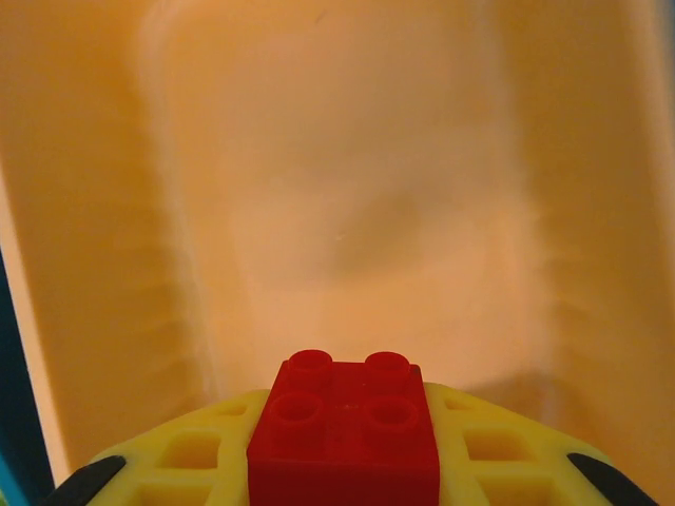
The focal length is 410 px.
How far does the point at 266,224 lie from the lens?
0.162m

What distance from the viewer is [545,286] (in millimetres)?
144

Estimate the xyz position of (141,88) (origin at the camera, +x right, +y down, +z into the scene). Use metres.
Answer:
(-0.074, -0.063, 0.154)

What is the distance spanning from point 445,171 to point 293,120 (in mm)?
60

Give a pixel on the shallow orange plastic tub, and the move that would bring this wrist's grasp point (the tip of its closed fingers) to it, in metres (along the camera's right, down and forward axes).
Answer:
(348,191), offset (0.003, -0.059, 0.063)

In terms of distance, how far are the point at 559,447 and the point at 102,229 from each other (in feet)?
0.451

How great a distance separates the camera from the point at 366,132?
0.154 m

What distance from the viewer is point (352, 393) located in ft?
0.246

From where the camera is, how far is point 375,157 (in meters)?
0.154

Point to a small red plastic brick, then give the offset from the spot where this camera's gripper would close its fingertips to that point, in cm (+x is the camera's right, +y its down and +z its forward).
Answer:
[344, 431], offset (0.0, -0.7, -2.8)

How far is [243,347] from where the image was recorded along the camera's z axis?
166 mm

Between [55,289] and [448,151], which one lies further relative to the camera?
[448,151]

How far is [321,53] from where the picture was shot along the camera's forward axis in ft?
0.506

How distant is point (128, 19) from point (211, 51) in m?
0.029

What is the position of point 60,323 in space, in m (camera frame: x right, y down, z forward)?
(-0.078, 0.020, 0.115)

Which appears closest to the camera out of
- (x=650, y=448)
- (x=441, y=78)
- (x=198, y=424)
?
(x=198, y=424)

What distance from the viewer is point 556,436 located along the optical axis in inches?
2.64

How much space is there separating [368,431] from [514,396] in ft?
0.373

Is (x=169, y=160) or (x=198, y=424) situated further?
(x=169, y=160)
